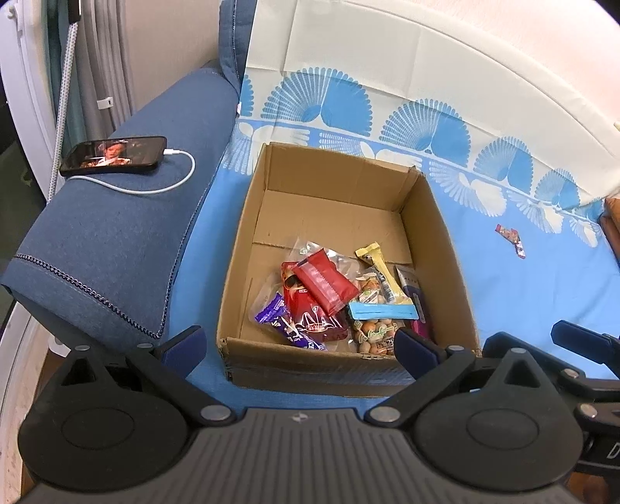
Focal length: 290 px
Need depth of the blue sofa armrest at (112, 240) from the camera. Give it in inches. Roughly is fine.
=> approx. 11 inches
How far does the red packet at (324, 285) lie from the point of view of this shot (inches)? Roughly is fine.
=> approx. 15 inches
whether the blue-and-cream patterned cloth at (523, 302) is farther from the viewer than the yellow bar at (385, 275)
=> yes
